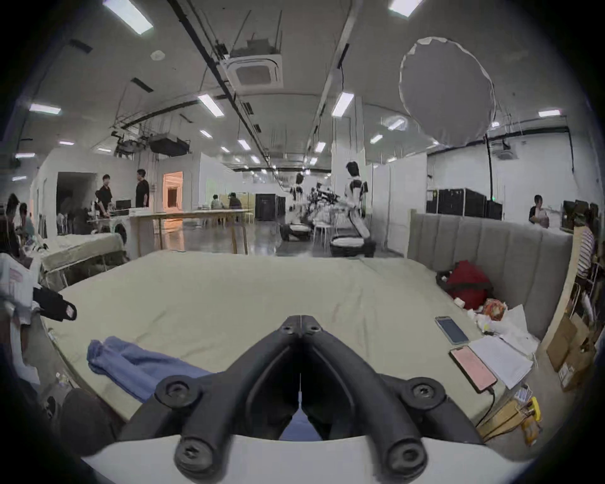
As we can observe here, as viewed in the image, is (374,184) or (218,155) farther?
(218,155)

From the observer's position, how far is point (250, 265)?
3.292ft

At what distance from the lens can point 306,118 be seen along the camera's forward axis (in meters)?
6.418

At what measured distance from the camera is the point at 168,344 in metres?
0.312

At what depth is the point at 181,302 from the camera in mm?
517

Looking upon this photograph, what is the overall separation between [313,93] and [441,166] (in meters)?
6.172

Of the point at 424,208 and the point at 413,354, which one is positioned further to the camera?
the point at 424,208

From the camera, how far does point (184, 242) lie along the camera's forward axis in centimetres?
384.7

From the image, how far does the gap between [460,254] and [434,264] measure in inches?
8.37

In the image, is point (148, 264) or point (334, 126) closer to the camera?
point (148, 264)

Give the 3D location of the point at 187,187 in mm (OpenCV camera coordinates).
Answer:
(-4611, -2218, 6014)

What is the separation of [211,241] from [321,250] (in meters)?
2.794

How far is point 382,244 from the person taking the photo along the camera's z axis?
11.530 ft

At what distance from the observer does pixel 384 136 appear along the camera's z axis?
6800mm

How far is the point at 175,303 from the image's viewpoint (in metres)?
0.506

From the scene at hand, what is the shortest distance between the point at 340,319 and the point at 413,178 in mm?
2899

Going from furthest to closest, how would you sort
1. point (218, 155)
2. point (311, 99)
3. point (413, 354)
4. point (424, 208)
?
point (218, 155) → point (311, 99) → point (424, 208) → point (413, 354)

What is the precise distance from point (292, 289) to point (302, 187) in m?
3.541

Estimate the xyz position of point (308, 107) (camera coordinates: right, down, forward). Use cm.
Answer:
(21.0, -524.5, 569.9)

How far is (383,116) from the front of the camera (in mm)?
5625

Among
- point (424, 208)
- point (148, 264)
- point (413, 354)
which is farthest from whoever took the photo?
point (424, 208)

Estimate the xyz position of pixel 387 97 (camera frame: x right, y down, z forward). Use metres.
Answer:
(2.920, -4.979, 4.345)

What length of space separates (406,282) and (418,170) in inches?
97.20
